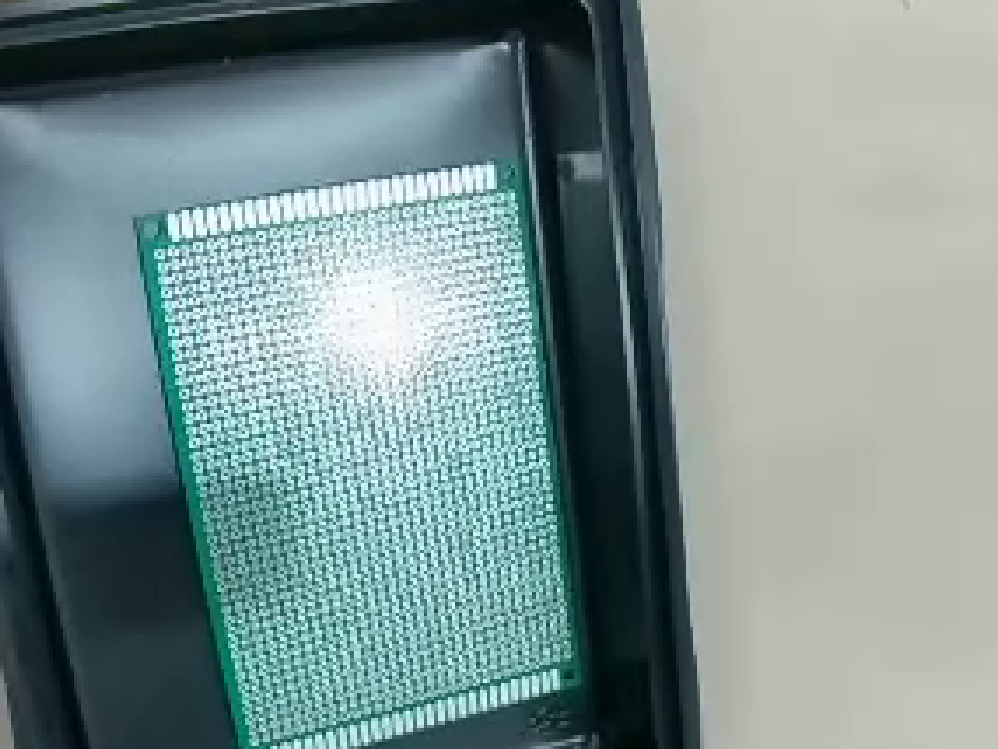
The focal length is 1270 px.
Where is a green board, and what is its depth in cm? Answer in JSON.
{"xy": [344, 327], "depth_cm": 25.0}
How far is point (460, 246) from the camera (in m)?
0.256
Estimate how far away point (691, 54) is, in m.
0.267
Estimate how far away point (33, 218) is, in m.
0.222
